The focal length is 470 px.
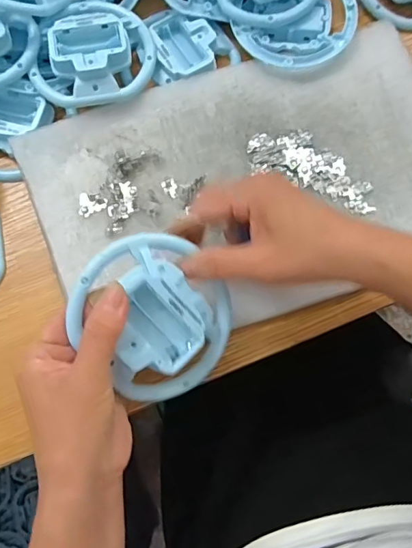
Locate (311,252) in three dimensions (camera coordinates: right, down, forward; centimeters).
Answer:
(6.0, -1.2, 27.2)

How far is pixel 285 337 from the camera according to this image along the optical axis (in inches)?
13.83

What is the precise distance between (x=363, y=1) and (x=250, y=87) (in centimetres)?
13.3

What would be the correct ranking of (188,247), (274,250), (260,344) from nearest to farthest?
1. (274,250)
2. (188,247)
3. (260,344)

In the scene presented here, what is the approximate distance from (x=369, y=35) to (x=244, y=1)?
4.36 inches

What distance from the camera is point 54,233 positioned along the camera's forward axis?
36.2 cm

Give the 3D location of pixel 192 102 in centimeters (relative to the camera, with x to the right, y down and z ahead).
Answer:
(-1.2, -14.1, 38.9)

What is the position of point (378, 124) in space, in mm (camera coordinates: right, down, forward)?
(139, -121, 389)

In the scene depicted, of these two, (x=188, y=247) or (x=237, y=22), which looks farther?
(x=237, y=22)

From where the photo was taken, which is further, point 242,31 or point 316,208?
point 242,31

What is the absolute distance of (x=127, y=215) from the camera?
36.6cm

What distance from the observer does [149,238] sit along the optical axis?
11.61 inches

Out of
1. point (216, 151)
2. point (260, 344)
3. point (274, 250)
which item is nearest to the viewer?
point (274, 250)

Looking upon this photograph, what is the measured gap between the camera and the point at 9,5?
14.06 inches

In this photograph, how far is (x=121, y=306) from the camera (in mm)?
267

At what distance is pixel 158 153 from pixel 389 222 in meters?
0.188

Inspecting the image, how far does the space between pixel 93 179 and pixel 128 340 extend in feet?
0.508

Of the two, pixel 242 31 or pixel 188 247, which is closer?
pixel 188 247

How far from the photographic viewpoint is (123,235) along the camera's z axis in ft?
1.191

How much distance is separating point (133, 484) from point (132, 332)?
4.55 inches

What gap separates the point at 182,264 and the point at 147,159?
12.0cm

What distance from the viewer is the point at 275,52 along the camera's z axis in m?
0.400

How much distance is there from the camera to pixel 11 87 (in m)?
0.375
